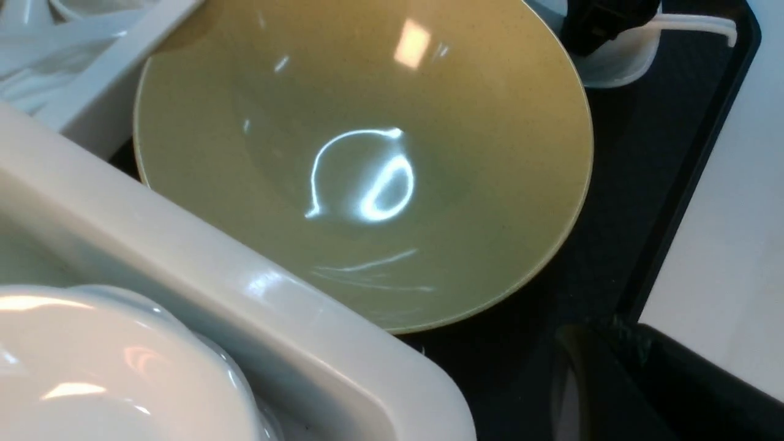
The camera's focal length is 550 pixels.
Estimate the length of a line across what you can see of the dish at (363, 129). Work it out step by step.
Actual size ≈ 21.4 cm
Edge pixels: (139, 166), (590, 166)
Apparent size = 590 − 139 = 451 px
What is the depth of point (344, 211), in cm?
33.3
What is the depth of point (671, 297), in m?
0.339
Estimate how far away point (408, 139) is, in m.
0.359
